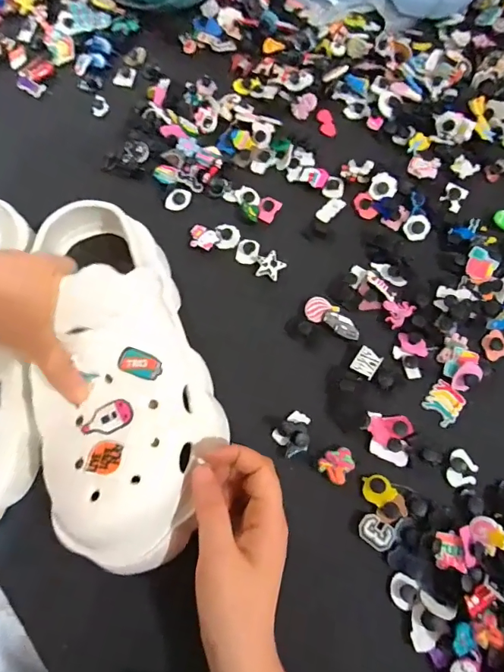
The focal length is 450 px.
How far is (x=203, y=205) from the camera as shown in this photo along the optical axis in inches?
17.64

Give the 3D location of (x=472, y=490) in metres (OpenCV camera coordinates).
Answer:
(0.169, 0.118, 0.346)

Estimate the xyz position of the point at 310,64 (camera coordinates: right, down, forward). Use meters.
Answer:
(0.065, -0.302, 0.501)

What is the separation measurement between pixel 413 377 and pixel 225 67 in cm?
39.9

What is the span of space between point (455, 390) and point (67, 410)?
300 mm

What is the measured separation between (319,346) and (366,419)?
72mm

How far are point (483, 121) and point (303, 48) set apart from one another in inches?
8.35

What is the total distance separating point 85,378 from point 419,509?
261 millimetres

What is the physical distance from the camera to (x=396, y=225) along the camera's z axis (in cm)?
43.1

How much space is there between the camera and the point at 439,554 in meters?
0.33

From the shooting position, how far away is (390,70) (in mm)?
493

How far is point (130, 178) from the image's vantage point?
1.500 feet

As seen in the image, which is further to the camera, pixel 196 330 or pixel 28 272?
pixel 196 330

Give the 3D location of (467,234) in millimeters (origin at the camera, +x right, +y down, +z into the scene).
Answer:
(201, -94, 419)

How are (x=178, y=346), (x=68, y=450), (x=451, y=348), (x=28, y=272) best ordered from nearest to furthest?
(x=28, y=272), (x=68, y=450), (x=178, y=346), (x=451, y=348)

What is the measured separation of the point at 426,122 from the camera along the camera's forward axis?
46.3 cm

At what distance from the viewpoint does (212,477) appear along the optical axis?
290mm

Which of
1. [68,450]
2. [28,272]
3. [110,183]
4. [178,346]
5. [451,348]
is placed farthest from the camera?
[110,183]

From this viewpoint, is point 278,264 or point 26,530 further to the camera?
point 278,264

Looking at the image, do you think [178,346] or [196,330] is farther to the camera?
[196,330]

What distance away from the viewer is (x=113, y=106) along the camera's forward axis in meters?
0.49

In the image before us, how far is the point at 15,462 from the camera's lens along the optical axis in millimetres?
327

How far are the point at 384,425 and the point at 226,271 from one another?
0.637 feet
